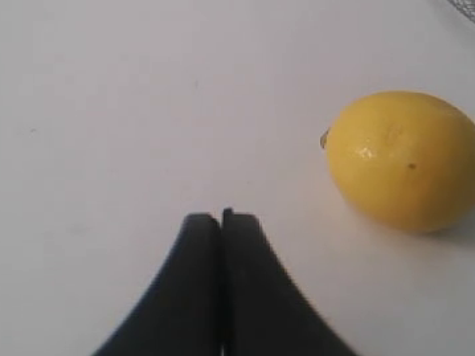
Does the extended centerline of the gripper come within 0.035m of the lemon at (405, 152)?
No

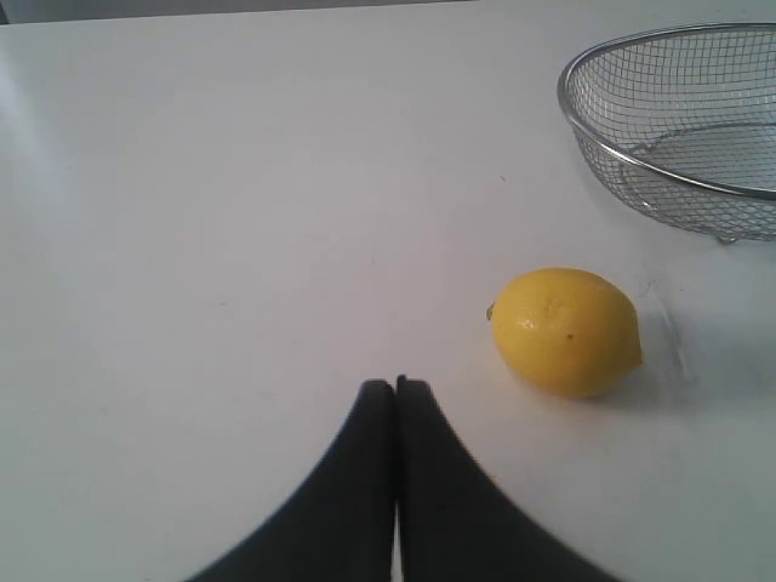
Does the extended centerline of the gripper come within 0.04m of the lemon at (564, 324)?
No

